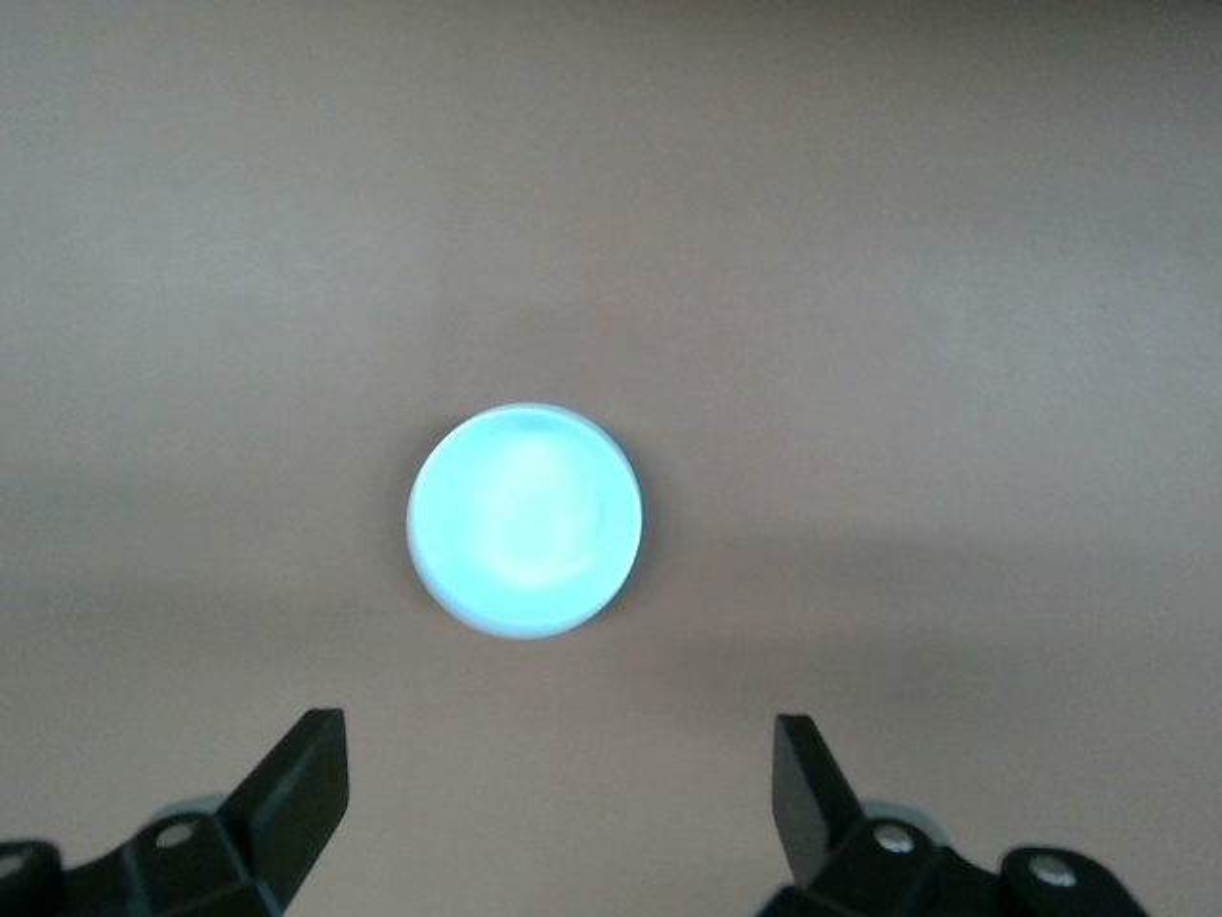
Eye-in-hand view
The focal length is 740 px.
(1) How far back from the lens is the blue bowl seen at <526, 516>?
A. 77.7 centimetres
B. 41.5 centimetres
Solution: B
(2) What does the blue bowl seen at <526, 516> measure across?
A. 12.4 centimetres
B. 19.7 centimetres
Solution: A
